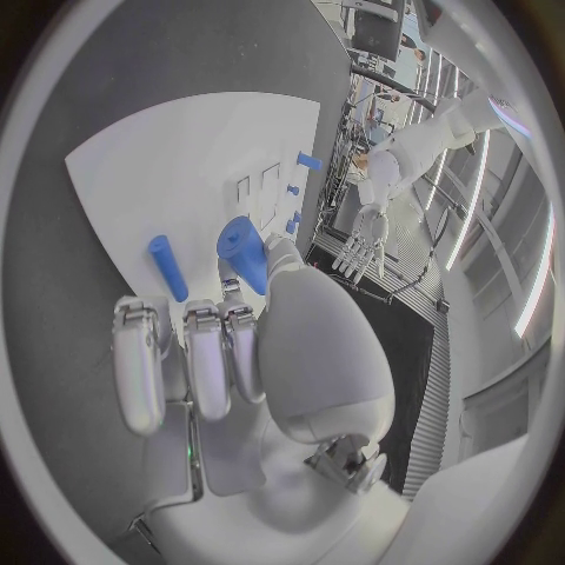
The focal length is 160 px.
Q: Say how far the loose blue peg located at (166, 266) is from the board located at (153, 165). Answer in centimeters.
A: Approximately 5.6 centimetres.
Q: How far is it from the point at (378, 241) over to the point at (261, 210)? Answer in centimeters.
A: Approximately 29.6 centimetres.
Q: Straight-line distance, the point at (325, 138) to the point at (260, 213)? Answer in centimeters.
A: Approximately 33.2 centimetres.
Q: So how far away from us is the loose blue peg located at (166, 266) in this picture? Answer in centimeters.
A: Approximately 9.7 centimetres.
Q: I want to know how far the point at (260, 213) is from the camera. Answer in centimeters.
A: Approximately 21.4 centimetres.
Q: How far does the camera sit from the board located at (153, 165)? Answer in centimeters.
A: Approximately 7.0 centimetres.
